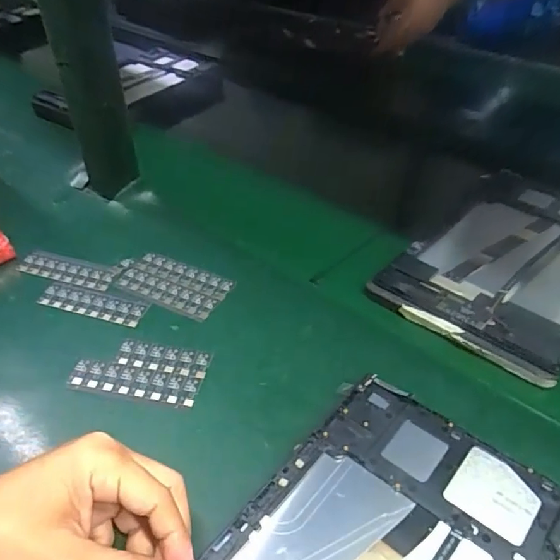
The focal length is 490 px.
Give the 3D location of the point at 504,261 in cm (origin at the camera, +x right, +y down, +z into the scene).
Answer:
(18.8, -1.4, 43.1)

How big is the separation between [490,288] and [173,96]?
53.8 cm

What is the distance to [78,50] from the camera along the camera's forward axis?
43.0 cm

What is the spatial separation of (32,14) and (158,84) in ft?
1.709

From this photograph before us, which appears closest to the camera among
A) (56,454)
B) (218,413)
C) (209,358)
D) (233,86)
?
(56,454)

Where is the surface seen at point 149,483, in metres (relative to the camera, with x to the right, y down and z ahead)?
(-0.061, 0.095, 0.221)

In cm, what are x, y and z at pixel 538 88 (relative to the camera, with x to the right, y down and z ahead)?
(39.4, -29.0, 81.4)

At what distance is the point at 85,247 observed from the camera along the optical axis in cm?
46.0

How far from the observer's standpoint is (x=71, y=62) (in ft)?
1.428

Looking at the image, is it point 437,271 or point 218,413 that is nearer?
point 218,413

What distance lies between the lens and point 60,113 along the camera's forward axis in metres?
0.675

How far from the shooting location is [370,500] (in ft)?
0.858

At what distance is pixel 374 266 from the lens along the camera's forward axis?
1.440 feet

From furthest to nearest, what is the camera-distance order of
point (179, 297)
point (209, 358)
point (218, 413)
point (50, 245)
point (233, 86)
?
point (233, 86), point (50, 245), point (179, 297), point (209, 358), point (218, 413)

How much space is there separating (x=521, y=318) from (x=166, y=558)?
0.994ft

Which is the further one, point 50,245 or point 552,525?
point 50,245

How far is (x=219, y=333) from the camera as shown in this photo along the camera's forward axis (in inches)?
14.80

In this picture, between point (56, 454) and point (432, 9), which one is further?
point (432, 9)

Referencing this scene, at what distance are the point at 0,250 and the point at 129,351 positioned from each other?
6.90 inches

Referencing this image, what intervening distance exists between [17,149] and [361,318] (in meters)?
0.484

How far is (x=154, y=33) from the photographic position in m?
0.991

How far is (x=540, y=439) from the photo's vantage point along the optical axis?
12.50 inches

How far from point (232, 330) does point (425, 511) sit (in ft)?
0.610
